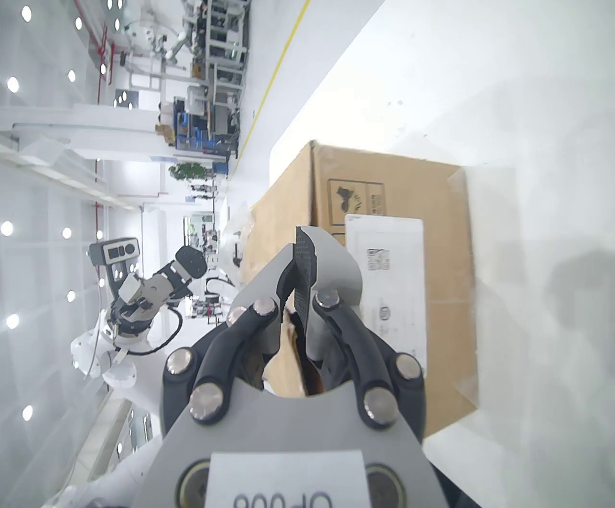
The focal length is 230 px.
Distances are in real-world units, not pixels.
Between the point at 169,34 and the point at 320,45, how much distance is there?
4.623 meters

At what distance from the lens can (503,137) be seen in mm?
178

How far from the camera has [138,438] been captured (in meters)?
5.285

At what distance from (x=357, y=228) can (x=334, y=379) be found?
0.364ft

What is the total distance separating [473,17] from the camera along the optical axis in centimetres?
18.7

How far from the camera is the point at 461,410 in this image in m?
0.197

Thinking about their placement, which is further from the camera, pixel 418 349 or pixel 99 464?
pixel 99 464

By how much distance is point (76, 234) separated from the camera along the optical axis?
5.584 metres

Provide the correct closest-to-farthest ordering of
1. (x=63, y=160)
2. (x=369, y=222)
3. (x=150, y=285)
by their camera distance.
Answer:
(x=369, y=222) → (x=150, y=285) → (x=63, y=160)

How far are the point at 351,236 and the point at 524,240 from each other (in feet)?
0.457

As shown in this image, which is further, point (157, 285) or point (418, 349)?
point (157, 285)

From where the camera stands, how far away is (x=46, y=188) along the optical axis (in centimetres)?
481.2

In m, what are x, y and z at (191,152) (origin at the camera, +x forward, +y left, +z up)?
(5.466, 2.601, 2.203)

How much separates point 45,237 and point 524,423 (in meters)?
7.313

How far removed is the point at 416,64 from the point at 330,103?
0.214m

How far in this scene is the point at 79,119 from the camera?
14.936ft

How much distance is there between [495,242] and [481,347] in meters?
0.099

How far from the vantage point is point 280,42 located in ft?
7.802

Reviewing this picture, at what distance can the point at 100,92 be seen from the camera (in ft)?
17.137

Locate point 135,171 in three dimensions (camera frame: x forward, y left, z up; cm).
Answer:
(634.9, 461.7, 205.0)

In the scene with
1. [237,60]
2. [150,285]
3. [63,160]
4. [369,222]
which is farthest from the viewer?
[63,160]

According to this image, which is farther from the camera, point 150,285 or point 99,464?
point 99,464

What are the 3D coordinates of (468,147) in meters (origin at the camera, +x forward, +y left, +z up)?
(0.206, -0.157, 0.091)
